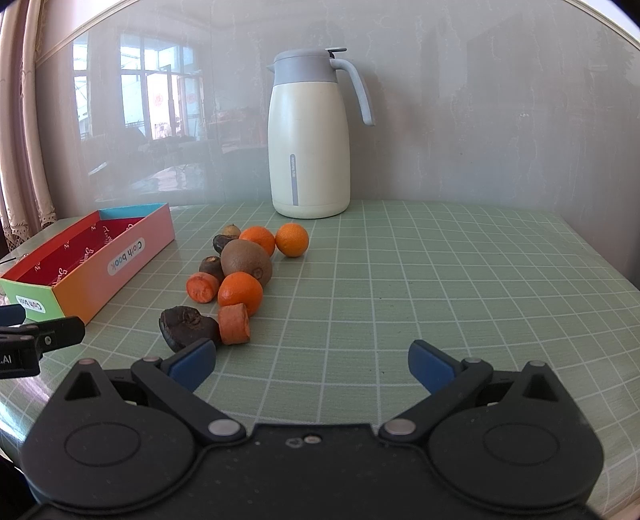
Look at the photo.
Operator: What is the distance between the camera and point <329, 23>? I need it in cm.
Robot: 39.1 centimetres
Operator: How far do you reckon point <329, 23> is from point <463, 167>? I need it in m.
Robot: 0.364 metres
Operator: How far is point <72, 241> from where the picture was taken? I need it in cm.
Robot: 35.4 centimetres
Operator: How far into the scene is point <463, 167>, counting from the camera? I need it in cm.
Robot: 48.6 centimetres
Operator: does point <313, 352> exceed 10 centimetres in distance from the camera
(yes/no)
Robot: yes
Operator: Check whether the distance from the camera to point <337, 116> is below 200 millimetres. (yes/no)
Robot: no
